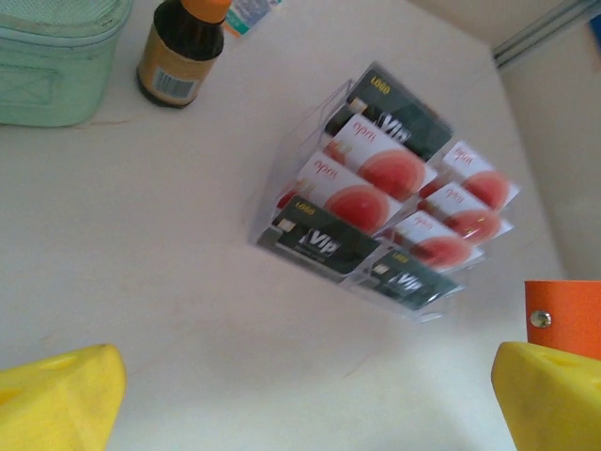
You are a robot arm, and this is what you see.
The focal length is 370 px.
1. The gripper should line up with the mint pouch; which way should it move sideways?
left
2. From what you can see on screen, is the cards up or down from the small brown bottle?
down
3. How do I get the cards at (x=385, y=202) to the location of the mint pouch at (x=55, y=65)? Answer in camera directions: left/right, up/down, forward/back. Measure in inches. Use signs: + is right and up and forward.
-7, 3, -4
4. what side of the gripper is the small brown bottle on, horizontally speaking, in this image?
left
